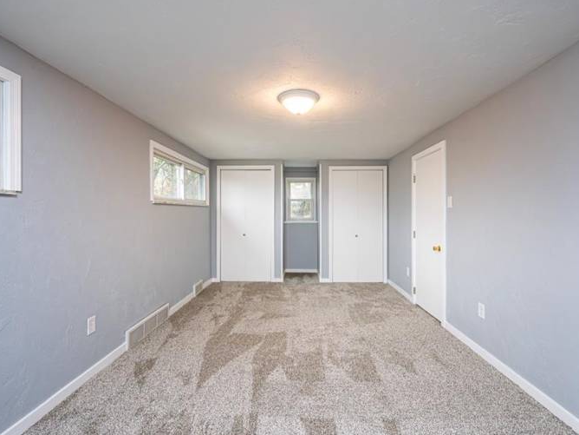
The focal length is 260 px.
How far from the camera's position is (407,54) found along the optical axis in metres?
1.55

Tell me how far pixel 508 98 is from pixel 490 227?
102cm

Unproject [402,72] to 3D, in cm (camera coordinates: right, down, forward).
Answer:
(79, -100, 176)

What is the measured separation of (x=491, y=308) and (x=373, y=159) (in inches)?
120

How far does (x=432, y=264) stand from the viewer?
3.13m

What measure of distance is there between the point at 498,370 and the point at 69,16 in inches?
141

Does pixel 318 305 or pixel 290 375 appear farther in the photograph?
pixel 318 305

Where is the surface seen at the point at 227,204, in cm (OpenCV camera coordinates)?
(-110, -24, 473)

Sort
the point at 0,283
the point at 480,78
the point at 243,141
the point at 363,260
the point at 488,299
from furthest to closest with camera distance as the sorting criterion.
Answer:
the point at 363,260, the point at 243,141, the point at 488,299, the point at 480,78, the point at 0,283

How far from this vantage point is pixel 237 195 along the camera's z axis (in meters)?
4.73

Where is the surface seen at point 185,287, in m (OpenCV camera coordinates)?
(-1.43, 0.97, 3.68)

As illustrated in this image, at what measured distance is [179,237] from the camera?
11.7 feet

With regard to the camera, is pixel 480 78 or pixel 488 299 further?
pixel 488 299

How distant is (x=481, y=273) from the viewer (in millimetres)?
2250

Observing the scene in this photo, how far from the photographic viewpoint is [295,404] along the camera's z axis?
5.66 ft

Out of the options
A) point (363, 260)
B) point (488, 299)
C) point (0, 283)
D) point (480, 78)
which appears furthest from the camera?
point (363, 260)

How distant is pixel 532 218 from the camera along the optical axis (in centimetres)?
174

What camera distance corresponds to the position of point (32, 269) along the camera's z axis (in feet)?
5.41

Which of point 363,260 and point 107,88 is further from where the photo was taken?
point 363,260

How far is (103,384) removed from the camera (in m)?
1.98

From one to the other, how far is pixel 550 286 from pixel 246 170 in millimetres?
4145

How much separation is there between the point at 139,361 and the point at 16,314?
102 centimetres

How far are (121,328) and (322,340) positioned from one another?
72.5 inches
